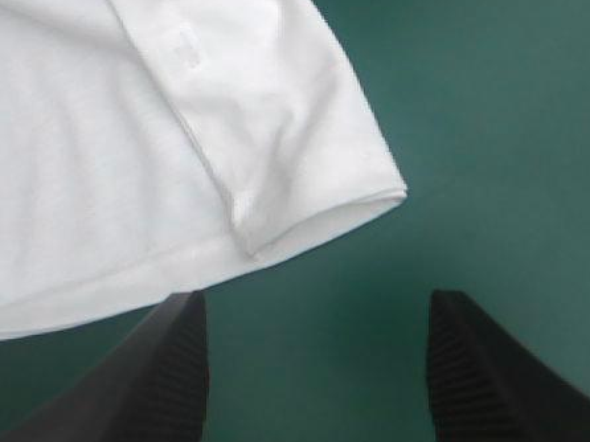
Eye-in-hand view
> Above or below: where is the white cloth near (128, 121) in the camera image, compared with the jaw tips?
above
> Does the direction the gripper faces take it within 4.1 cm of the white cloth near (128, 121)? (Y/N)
N
